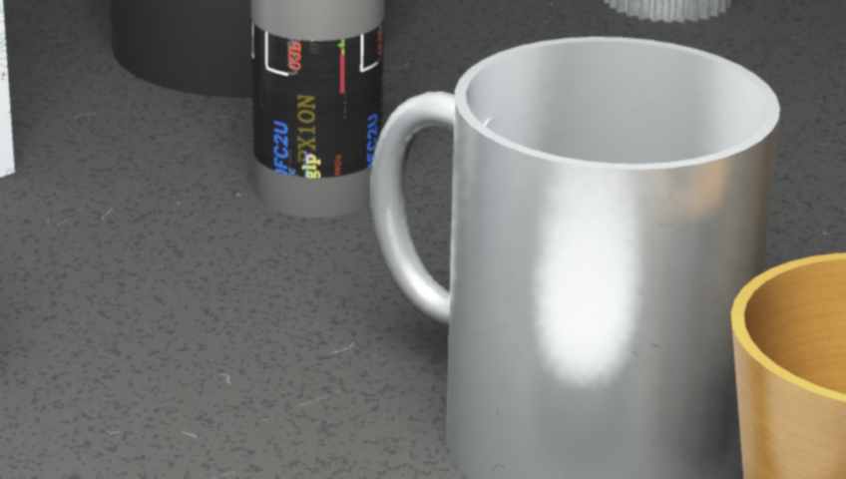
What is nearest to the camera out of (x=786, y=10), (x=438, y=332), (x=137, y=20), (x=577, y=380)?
(x=577, y=380)

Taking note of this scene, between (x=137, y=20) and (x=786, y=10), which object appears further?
(x=786, y=10)

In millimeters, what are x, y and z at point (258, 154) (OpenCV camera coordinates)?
(-56, -29, 806)

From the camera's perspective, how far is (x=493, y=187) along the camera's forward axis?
614mm

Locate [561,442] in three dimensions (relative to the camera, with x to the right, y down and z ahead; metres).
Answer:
(0.037, 0.054, 0.634)

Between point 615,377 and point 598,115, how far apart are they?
0.300ft

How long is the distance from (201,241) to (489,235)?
0.189 metres

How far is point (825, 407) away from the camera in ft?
1.792

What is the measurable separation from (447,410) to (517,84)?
0.094 metres

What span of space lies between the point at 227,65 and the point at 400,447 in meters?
0.252

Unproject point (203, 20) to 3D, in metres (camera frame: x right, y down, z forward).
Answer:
(-0.081, -0.081, 0.878)

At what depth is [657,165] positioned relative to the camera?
597 mm

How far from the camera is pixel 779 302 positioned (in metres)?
0.600

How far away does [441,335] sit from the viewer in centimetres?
73.3

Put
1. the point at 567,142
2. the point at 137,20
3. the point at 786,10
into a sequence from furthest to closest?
the point at 786,10
the point at 137,20
the point at 567,142

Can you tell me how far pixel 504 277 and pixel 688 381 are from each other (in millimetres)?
57

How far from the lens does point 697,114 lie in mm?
668

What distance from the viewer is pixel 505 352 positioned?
0.631 meters

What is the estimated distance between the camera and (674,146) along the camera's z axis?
0.677 metres

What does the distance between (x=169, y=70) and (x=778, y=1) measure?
0.264 meters

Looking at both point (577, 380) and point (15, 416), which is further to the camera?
point (15, 416)

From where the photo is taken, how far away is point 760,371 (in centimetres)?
55.9

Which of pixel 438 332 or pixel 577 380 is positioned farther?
pixel 438 332
